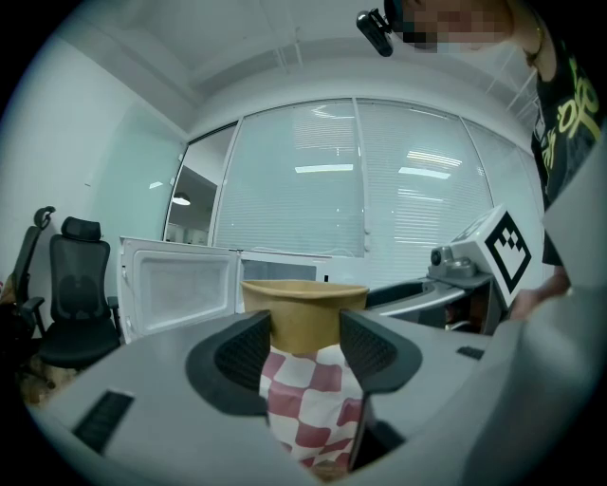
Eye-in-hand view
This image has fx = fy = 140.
Operator: distance camera the point at (264, 321)
Roughly is fine.
Robot: Close to 82 mm.
Operator: distance camera the container at (303, 313)
Roughly is fine.
Robot: Close to 93 mm.
Operator: distance camera the point at (232, 178)
Roughly is fine.
Robot: Close to 1012 mm.
Operator: distance camera the point at (327, 355)
Roughly is fine.
Robot: Close to 304 mm.
